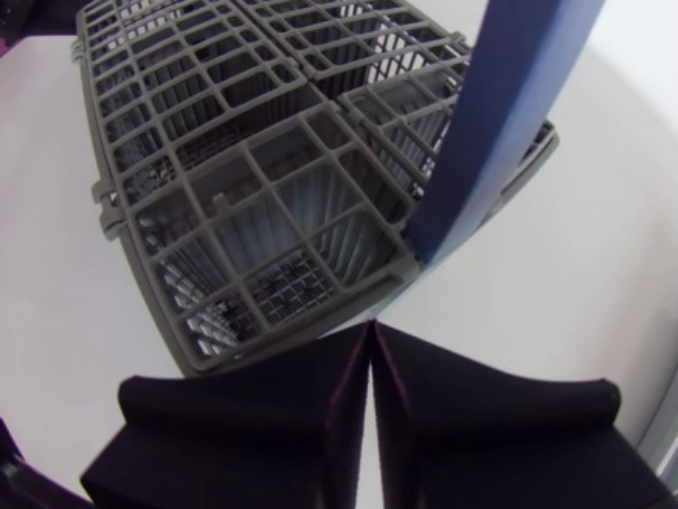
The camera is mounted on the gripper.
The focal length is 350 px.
In camera coordinates, the point at (93,387) has a depth of 16.9cm.
The distance separating the point at (363,30) and the point at (649,207) is roughly 34.8cm.
Seen from the camera, the point at (553,356) lies at a depth of 20.1cm.
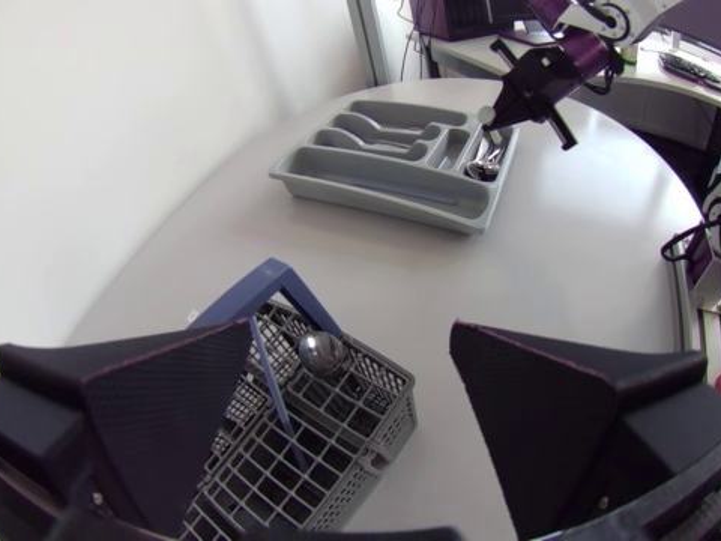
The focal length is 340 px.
In camera coordinates, the point at (66,178) has a depth of 42.0cm.
The distance separating the point at (562,110) and the point at (66,178) is roughly 100.9cm.
Seen from the camera, the point at (562,110) lies at a depth of 59.7cm.
